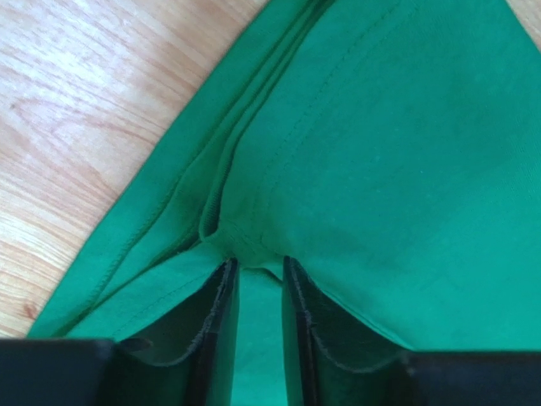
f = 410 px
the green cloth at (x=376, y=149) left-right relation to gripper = Right
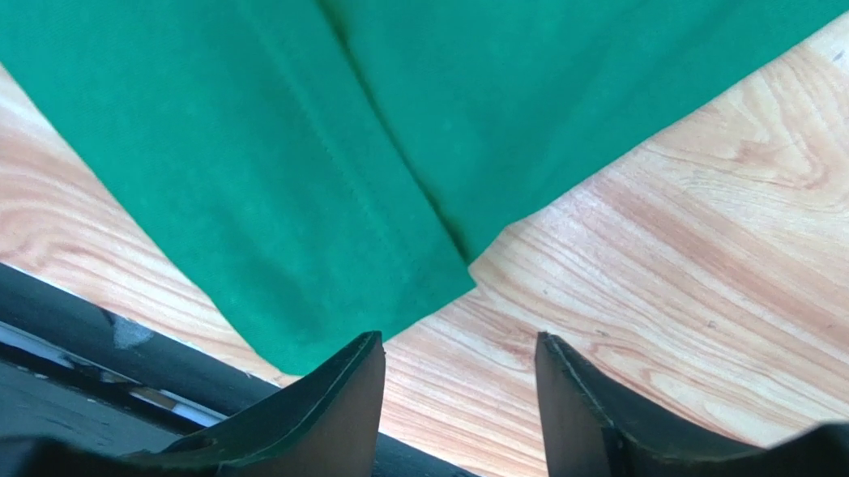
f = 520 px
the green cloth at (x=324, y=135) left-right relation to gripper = Left
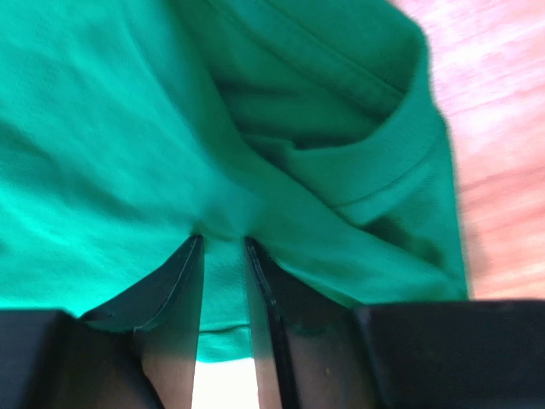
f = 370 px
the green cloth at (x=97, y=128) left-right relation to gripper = Left
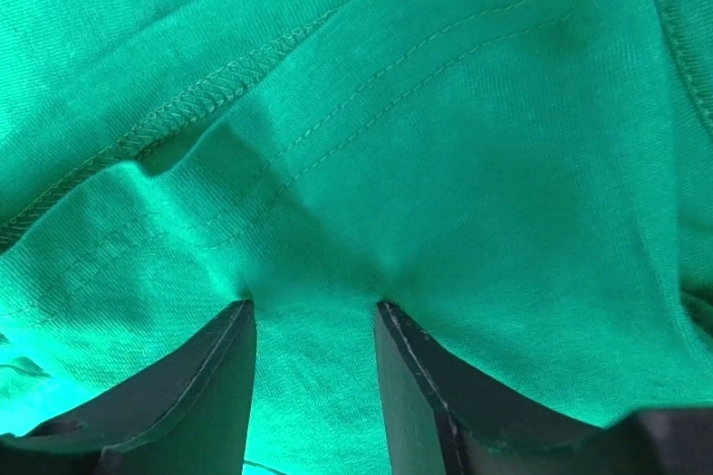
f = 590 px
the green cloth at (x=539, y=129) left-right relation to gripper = Right
